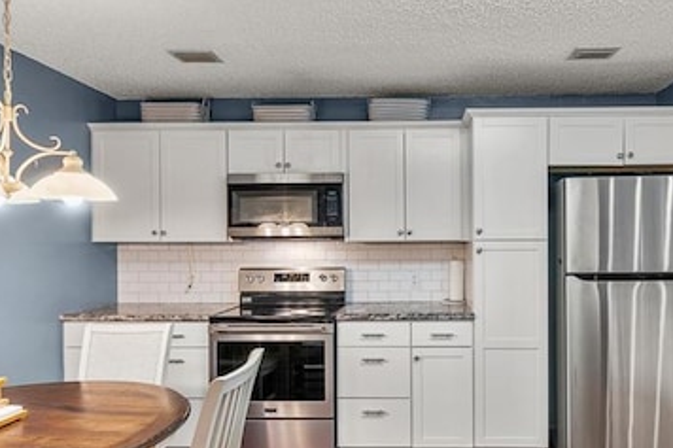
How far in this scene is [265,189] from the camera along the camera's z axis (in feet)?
13.3

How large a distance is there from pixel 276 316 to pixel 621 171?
2.40 metres

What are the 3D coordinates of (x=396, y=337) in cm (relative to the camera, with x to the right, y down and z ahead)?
(38, 71, 358)

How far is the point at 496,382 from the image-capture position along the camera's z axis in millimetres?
3471

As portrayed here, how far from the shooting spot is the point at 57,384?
2507 millimetres

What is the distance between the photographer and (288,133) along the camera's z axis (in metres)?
4.10

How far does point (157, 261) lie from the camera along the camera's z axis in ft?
14.7

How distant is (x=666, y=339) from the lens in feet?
10.1

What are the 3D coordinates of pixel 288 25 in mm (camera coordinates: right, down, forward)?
(-218, -968, 2959)

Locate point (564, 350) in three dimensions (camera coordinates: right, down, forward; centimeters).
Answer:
(135, 75, 328)

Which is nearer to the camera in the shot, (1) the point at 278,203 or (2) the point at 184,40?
(2) the point at 184,40

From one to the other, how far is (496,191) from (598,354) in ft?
3.73

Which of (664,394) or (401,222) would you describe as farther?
(401,222)

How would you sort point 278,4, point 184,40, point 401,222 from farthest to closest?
1. point 401,222
2. point 184,40
3. point 278,4

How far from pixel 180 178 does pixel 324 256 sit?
1.12 meters

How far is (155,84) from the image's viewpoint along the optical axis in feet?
13.5

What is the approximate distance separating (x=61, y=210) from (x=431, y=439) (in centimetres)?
271

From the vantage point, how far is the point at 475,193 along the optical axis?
3.53m

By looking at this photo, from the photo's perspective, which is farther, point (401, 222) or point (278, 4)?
point (401, 222)

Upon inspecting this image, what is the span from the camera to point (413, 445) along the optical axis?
11.6 feet

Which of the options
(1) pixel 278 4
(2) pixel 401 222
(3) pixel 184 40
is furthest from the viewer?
(2) pixel 401 222

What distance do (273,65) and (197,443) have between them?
247cm

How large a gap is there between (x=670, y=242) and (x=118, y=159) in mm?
3590
